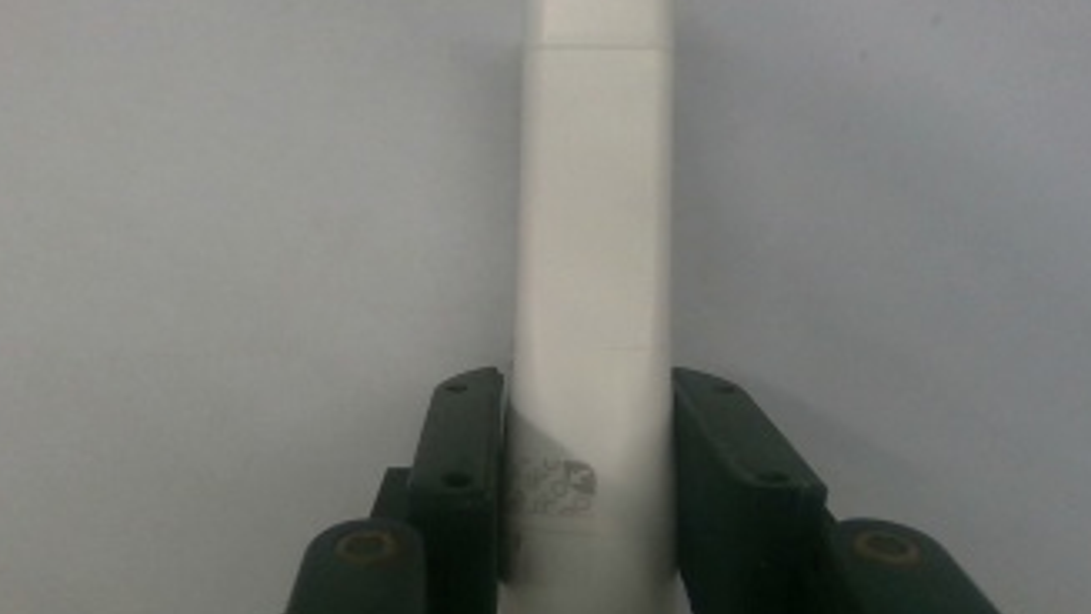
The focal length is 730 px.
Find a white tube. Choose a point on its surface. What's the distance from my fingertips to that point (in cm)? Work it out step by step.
Where the fingertips would meet: at (565, 426), depth: about 11.2 cm
White tube: at (588, 582), depth: about 7.9 cm
Forward = object depth - fingertip depth = 7.9 - 11.2 = -3.3 cm
Right of the fingertips: about 0.0 cm
Down from the fingertips: about 1.5 cm
Distance = sqrt(forward^2 + right^2 + down^2) = sqrt((-3.3)^2 + 0.0^2 + 1.5^2) = 3.6 cm
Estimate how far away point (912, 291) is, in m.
0.111
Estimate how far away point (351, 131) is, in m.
0.112
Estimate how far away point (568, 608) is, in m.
0.078
